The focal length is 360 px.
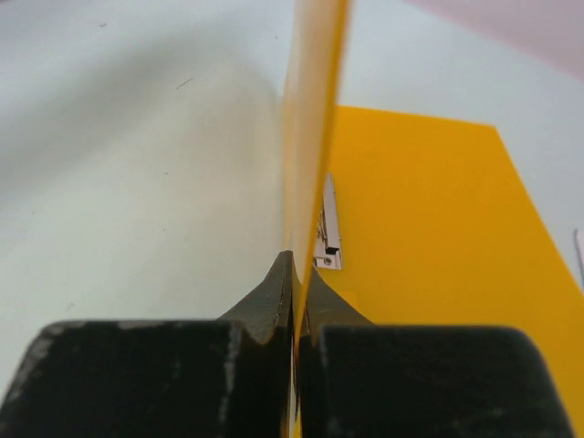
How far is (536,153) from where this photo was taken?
0.38 metres

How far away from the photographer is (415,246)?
0.29 metres

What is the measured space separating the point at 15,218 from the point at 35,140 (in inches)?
3.18

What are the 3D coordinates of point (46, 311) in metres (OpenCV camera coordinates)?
(-0.160, 0.058, 0.226)

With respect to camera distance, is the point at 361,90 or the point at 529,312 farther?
the point at 361,90

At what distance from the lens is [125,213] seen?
0.900 ft

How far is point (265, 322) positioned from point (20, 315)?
0.736 feet

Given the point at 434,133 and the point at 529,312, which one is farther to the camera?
the point at 434,133

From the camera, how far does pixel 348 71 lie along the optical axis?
0.42 meters

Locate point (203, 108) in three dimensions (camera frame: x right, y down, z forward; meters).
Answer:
(-0.091, -0.112, 0.351)

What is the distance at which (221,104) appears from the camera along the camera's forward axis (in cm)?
35.7

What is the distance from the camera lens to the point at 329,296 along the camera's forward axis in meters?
0.10

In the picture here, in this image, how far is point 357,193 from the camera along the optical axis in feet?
1.03

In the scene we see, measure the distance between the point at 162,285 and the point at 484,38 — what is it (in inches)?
21.85

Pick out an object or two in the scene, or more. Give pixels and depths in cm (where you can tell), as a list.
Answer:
- metal clip (328, 235): 28.3 cm
- thin orange cover (310, 109)
- flat leaf (429, 228): 30.2 cm

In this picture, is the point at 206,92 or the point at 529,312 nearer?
the point at 529,312

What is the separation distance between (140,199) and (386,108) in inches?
10.63

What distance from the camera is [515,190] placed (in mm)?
343
